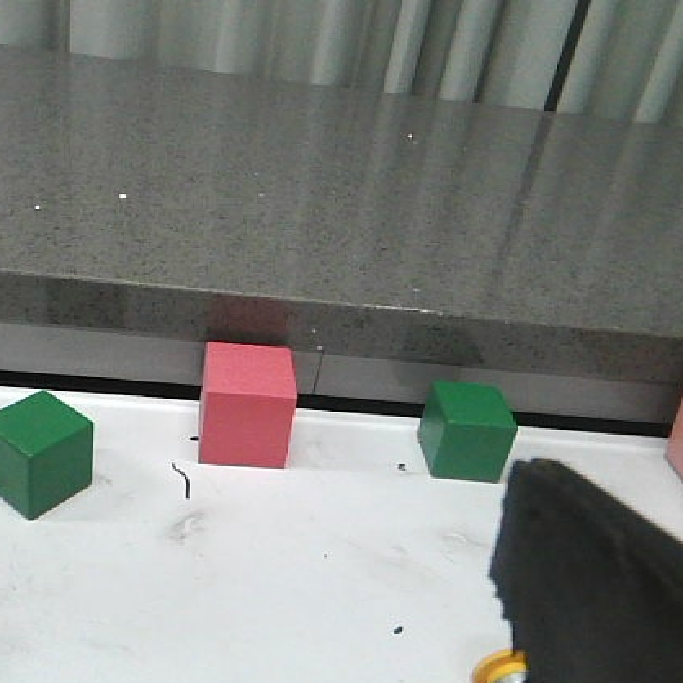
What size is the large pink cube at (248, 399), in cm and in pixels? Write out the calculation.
True size ≈ 8.1 cm
Endpoints: (243, 464), (253, 345)
Size in pixels = √((253 − 243)² + (464 − 345)²) = 119 px
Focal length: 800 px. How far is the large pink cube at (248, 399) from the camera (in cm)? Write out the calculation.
Depth = focal length × true size / size in pixels = 800 × 8.1 / 119 = 54.5 cm
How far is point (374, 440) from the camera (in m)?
0.587
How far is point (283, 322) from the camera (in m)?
0.569
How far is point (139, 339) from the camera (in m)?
0.576
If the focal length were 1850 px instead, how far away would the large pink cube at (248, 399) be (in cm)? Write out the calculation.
Depth = focal length × true size / size in pixels = 1850 × 8.1 / 119 = 125.9 cm
